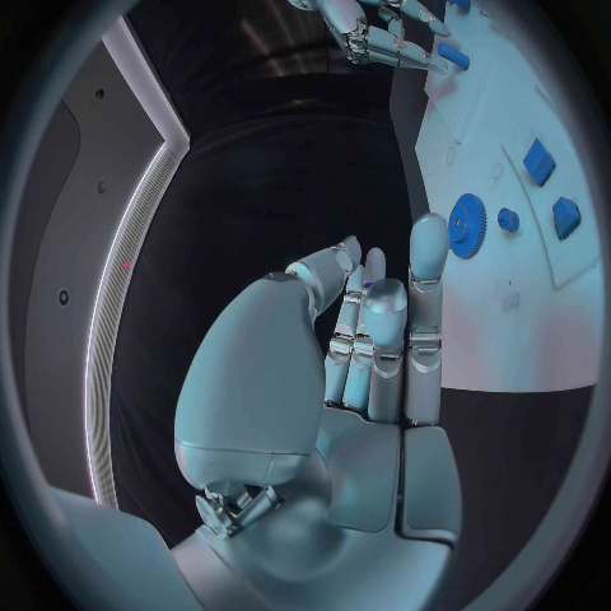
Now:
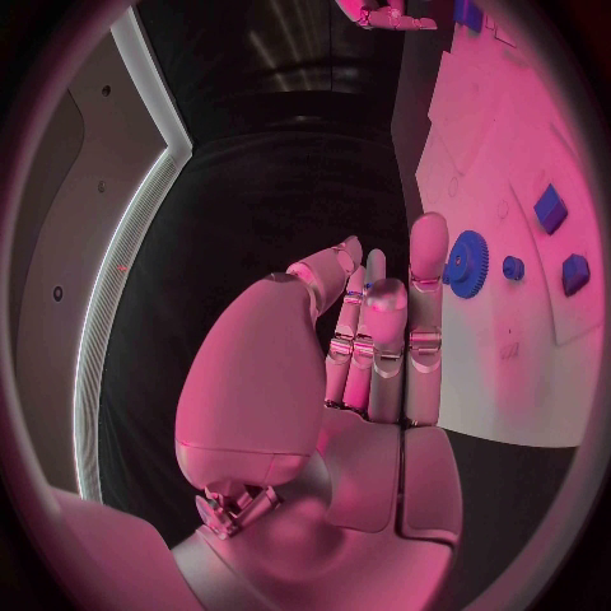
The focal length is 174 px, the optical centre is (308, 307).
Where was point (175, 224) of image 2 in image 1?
[176, 217]
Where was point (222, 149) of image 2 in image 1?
[219, 139]
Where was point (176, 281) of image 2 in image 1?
[181, 273]
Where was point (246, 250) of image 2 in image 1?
[249, 235]
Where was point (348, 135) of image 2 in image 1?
[346, 116]
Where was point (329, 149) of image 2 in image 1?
[327, 131]
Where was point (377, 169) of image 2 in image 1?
[377, 149]
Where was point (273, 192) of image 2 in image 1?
[273, 177]
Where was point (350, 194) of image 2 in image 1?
[351, 174]
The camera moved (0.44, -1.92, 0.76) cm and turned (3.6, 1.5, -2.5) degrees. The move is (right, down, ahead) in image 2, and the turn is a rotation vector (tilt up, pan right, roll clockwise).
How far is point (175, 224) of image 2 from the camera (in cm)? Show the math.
Same point in image 1: (176, 217)
Lens distortion: too large to triangulate
Depth ≈ 90.6 cm
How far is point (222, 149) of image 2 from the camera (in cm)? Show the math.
Same point in image 1: (219, 139)
Lens distortion: too large to triangulate
Depth ≈ 103.5 cm
